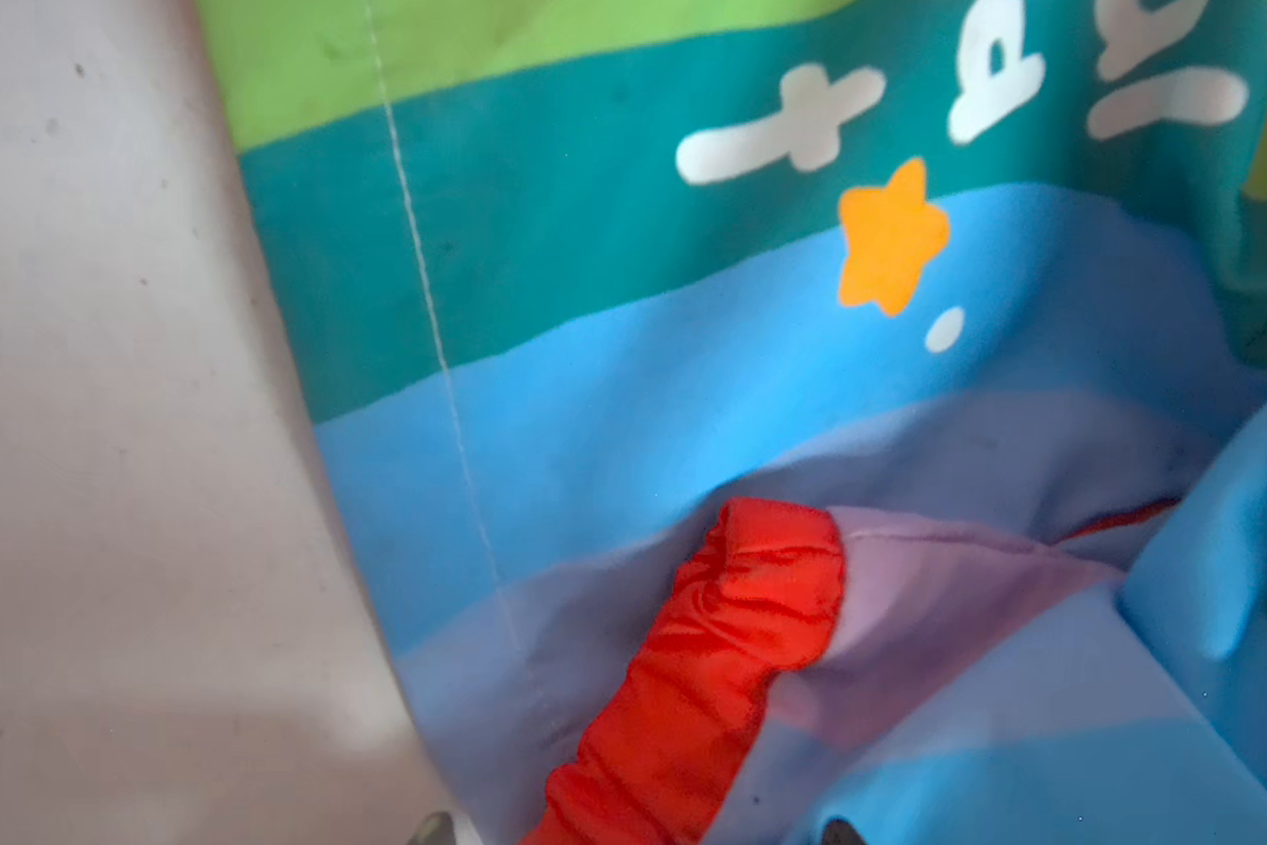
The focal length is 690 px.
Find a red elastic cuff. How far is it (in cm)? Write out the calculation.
Position in the image: (696, 673)
Edge pixels: (608, 703), (733, 784)
Apparent size = sqrt((733 - 608)^2 + (784 - 703)^2) = 149 px
Actual size ≈ 2.2 cm
Depth = focal length * actual size / apparent size = 690 * 2.2 / 149 = 10.2 cm
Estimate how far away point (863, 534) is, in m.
0.114
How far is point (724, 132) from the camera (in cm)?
10.3
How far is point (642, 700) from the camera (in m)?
0.109
